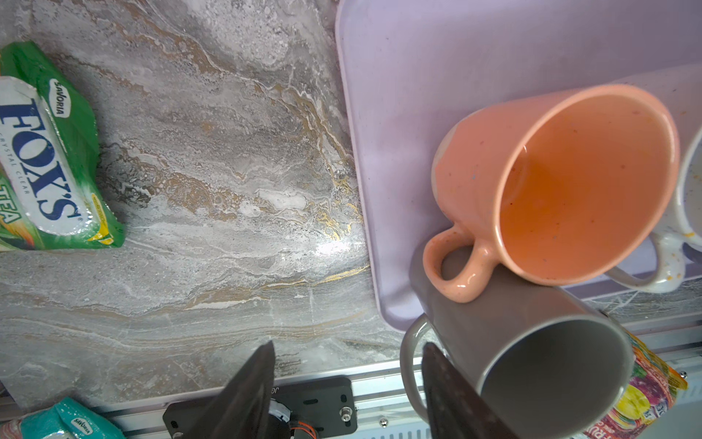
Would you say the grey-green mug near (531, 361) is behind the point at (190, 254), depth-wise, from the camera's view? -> no
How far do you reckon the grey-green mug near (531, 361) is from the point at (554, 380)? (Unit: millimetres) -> 14 mm
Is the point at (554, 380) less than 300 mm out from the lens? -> yes
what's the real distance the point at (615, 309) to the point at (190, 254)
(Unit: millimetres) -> 428 mm
